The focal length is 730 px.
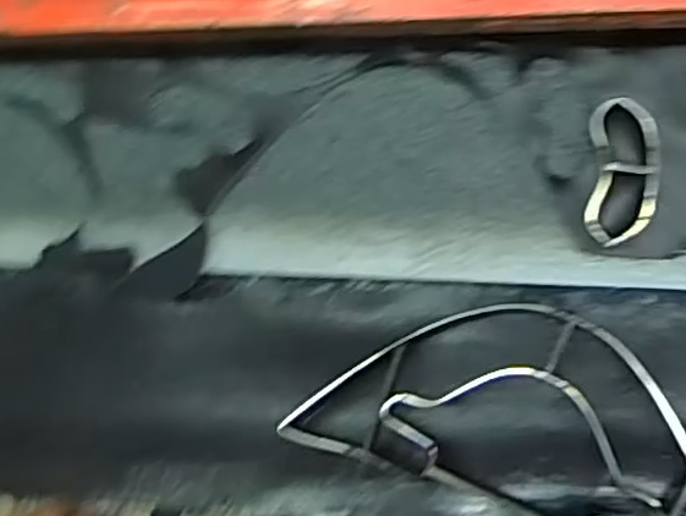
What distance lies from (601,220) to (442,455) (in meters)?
0.172

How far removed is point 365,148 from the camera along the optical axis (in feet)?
1.464

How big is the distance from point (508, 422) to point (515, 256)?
10.1 cm

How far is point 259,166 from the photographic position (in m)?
0.465

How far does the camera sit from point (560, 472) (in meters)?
0.429

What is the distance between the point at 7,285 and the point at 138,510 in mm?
177

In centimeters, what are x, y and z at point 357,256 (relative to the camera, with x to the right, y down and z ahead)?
(1.1, -0.2, 44.8)

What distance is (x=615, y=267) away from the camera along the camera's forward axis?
404mm

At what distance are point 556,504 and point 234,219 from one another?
25.3cm

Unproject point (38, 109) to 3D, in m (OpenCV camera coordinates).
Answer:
(-0.195, -0.100, 0.510)

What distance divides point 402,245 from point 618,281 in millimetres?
128

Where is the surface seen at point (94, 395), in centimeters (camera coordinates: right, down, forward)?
(-15.6, 8.5, 52.7)

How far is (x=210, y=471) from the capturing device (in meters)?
0.488

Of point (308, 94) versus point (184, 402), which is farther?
point (184, 402)

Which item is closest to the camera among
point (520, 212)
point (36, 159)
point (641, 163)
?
point (641, 163)

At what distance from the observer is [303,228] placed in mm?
456

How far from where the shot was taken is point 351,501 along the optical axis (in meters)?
0.457

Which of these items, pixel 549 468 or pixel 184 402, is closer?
pixel 549 468

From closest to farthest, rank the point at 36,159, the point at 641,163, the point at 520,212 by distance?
1. the point at 641,163
2. the point at 520,212
3. the point at 36,159

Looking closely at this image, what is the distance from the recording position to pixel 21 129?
1.675 ft

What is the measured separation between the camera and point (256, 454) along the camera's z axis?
0.481 m

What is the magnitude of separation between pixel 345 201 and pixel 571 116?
0.146 m
